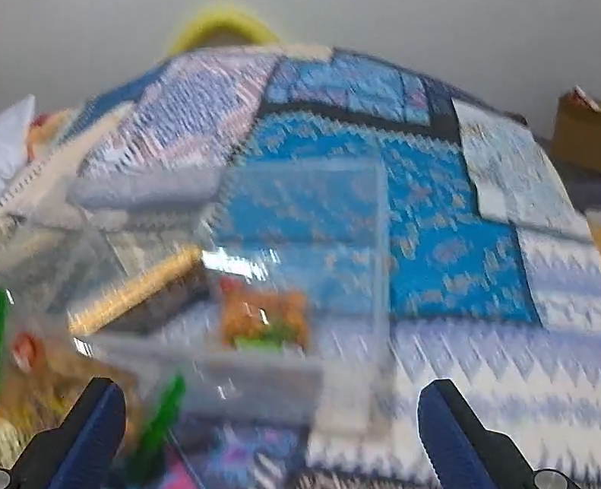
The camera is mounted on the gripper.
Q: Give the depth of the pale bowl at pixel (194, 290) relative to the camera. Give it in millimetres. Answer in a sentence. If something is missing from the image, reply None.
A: None
